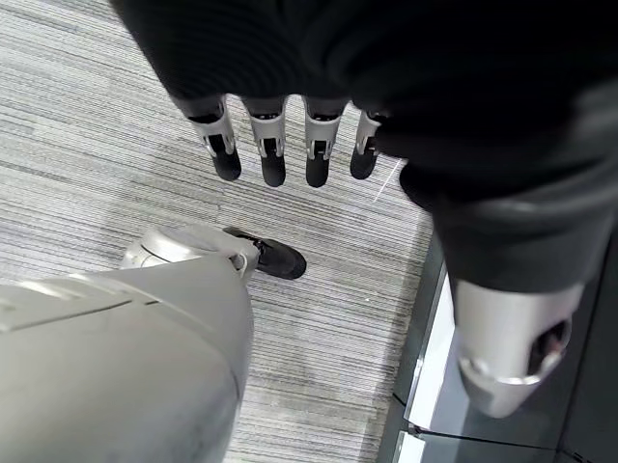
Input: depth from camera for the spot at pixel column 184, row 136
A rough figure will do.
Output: It's about 58 centimeters away.
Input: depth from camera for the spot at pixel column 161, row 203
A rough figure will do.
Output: It's about 58 centimeters away.
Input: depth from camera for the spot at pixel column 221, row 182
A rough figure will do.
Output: It's about 60 centimeters away.
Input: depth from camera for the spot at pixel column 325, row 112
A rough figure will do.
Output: It's about 14 centimeters away.
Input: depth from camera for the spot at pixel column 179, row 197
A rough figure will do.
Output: It's about 58 centimeters away.
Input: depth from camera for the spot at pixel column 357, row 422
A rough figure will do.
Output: It's about 66 centimeters away.
